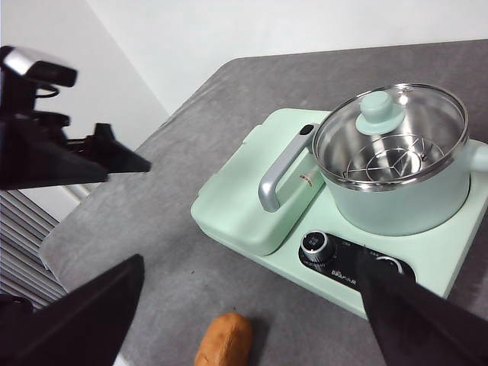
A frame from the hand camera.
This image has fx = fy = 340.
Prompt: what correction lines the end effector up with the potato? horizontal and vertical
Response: Left by 3 cm, then down by 24 cm.

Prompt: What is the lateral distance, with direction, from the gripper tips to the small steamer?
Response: Right by 14 cm.

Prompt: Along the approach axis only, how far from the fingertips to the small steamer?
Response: About 20 cm.

